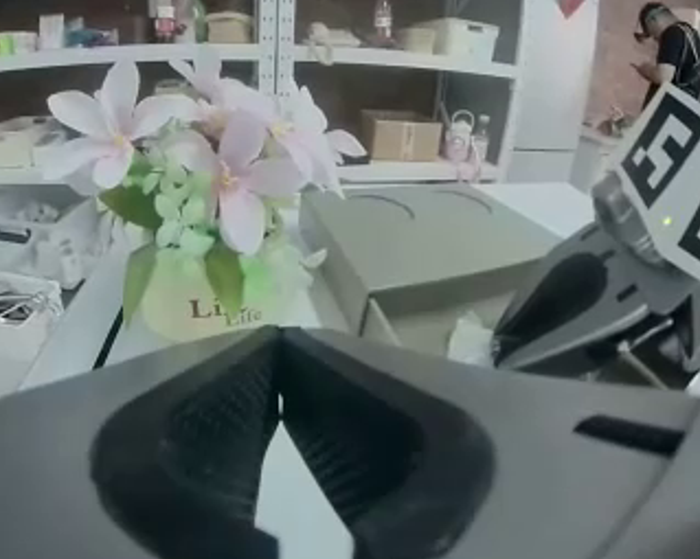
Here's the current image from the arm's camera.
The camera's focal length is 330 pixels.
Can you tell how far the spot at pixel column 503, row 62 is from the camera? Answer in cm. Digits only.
118.3

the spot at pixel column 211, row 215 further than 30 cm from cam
no

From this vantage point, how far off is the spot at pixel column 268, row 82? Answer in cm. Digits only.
88.0

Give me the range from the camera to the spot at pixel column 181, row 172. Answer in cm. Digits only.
13.7

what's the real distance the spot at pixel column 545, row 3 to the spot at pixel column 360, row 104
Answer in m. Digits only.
1.011

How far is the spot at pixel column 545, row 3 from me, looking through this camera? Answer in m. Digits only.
1.038

